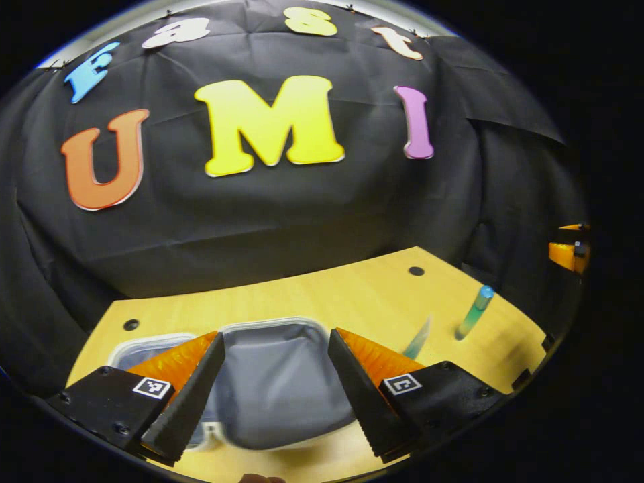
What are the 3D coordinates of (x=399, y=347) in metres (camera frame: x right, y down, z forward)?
(0.160, 0.223, 0.343)

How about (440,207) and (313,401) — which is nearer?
(313,401)

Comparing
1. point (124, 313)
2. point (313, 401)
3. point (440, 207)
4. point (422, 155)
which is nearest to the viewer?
point (313, 401)

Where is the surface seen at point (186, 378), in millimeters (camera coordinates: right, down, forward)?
(-62, 79, 68)

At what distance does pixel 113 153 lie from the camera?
0.958 ft

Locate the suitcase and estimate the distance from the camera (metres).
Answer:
(273,382), 0.267 metres

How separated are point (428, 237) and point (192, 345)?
30.74 inches

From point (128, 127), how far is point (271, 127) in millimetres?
384

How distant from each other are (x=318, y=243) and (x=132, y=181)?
0.53m

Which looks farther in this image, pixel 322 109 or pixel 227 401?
pixel 322 109

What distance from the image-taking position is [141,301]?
0.43m

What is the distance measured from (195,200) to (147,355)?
39.7 cm

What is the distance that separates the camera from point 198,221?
439 millimetres

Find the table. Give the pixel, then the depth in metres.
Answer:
(280, 302), 0.487 metres

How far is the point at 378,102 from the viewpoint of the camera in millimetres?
477

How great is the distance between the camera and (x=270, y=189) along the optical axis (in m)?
0.47

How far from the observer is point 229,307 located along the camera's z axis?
0.46 metres

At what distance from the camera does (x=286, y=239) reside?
0.54m

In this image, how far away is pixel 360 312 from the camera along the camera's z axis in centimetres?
45.0
